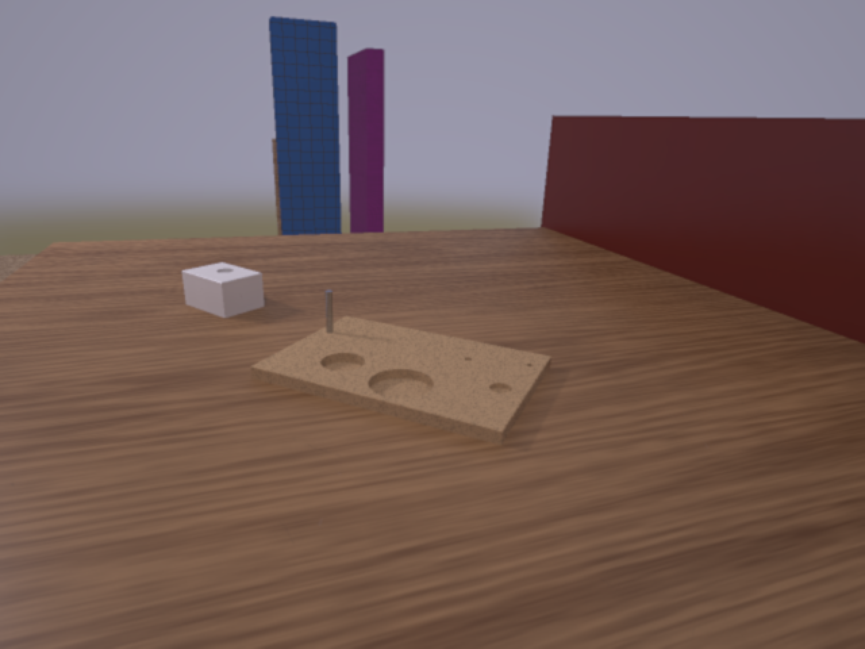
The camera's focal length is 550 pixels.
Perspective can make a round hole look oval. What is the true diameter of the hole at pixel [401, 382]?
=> Roughly 4 cm.
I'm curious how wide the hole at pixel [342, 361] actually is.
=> Roughly 3 cm.
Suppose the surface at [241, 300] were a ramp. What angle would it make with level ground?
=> Roughly 90°.
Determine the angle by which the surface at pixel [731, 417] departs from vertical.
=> Roughly 90°.
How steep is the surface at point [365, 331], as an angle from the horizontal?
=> Roughly 0°.
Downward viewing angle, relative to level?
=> Roughly 20°.
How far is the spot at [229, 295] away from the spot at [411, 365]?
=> Roughly 21 cm.
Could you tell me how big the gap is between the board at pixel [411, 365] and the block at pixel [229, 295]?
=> Roughly 10 cm.
